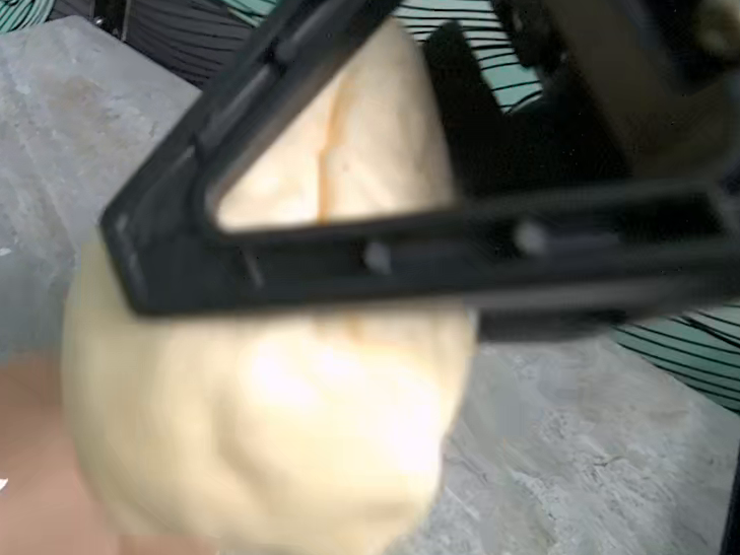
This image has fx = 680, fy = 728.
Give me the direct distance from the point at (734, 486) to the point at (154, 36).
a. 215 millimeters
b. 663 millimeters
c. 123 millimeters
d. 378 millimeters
b
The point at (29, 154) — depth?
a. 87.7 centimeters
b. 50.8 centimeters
b
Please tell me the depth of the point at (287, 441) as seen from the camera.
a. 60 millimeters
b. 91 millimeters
b
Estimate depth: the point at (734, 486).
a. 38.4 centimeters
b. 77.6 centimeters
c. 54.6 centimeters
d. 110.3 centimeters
c
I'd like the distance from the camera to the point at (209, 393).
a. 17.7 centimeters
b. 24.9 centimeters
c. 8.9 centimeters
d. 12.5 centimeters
c
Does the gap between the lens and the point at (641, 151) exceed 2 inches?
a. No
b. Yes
b
